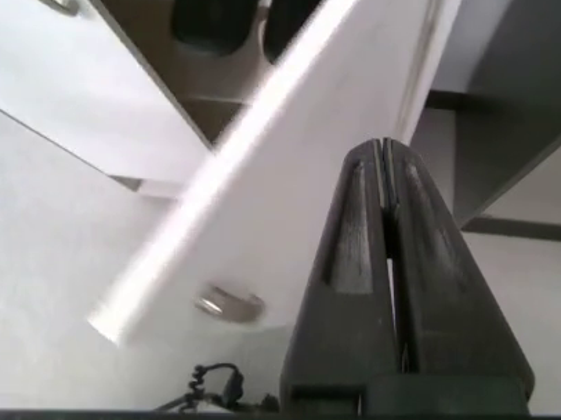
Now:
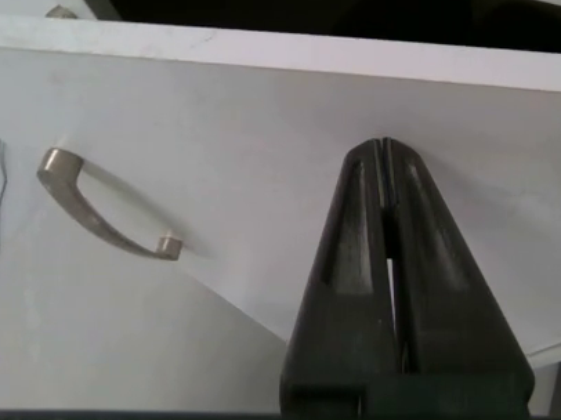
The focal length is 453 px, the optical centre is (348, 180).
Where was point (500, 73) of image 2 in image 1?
out of view
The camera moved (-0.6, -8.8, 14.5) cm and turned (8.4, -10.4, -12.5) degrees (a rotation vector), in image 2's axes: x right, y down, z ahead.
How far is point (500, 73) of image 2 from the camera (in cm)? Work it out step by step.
Match in image 1: out of view, so can't triangulate
Depth by eye ≈ 12.5 cm
